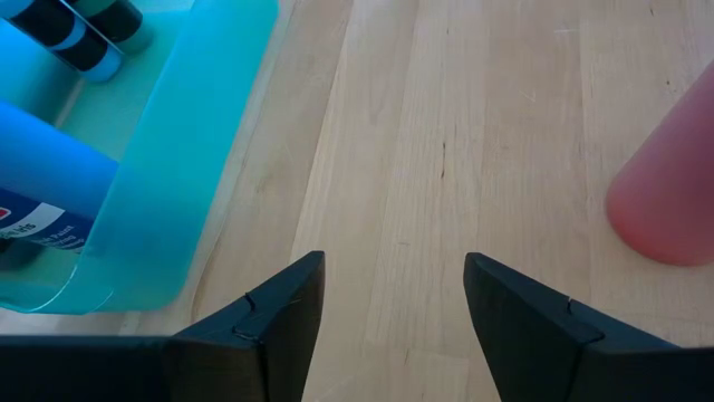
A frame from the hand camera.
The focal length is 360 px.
### Imagine arms parked at each side of the frame. Which arm, right or left, would need to stretch less to reach the pink bottle at (661, 194)?
A. left
B. right
B.

### Suppose the picture is rotated 270 degrees clockwise. Is the translucent green tray at (157, 117) then in the bottom or top half?
A. top
B. bottom
B.

